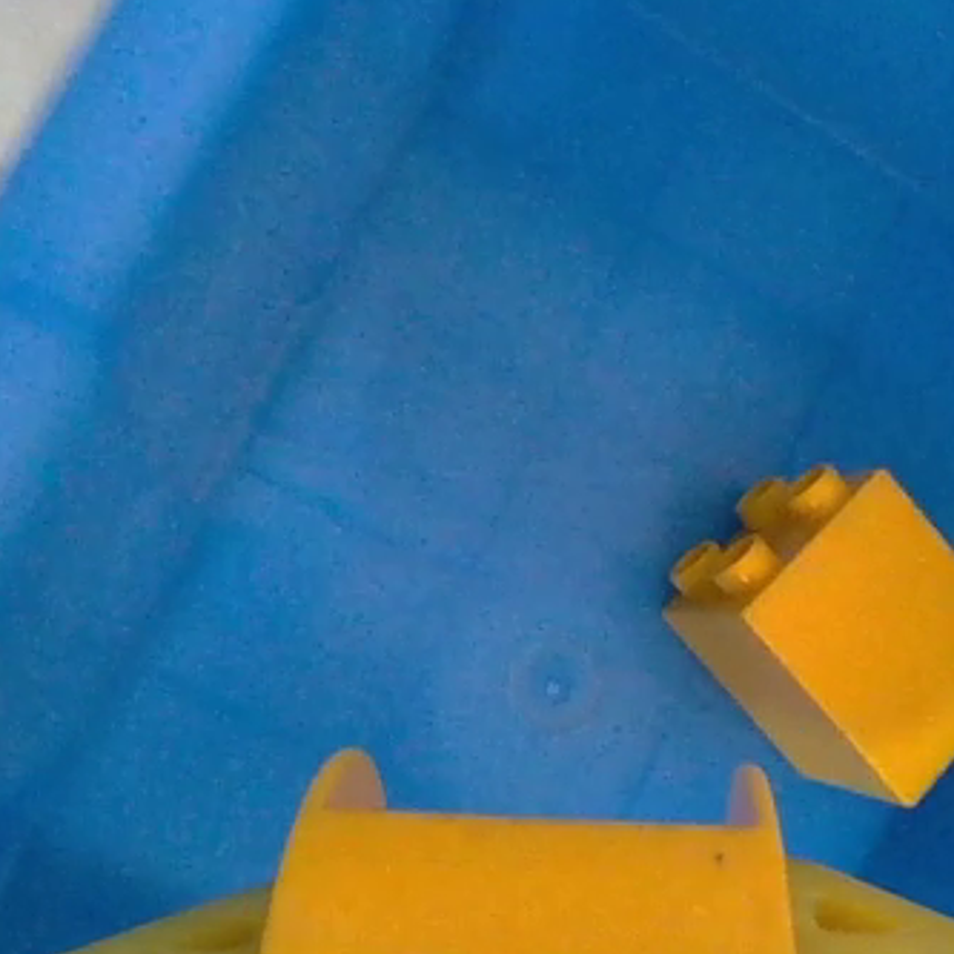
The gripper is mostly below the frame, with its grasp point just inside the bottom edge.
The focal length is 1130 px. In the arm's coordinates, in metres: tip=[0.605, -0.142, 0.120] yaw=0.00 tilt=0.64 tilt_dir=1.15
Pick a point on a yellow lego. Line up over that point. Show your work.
Yellow lego: at (840, 617)
Spot straight below the gripper: (517, 933)
Gap right in the image: about 0.063 m
Gap up in the image: about 0.028 m
Image right, in the arm's axes = (cos(yaw), sin(yaw)) = (cos(0.00), sin(0.00)) = (1.000, 0.000)
Image up, in the arm's axes = (-sin(yaw), cos(yaw)) = (0.000, 1.000)
Move = gap right * image right + gap up * image up = 0.063 * (1.000, 0.000) + 0.028 * (0.000, 1.000) = (0.063, 0.028) m
Target = tip + move = (0.605, -0.142) + (0.063, 0.028) = (0.668, -0.114) m
Distance to move = sqrt(0.063^2 + 0.028^2) = 0.069 m
Lined up to begin with (within 0.02 m)? 0.069 >= 0.02, so no
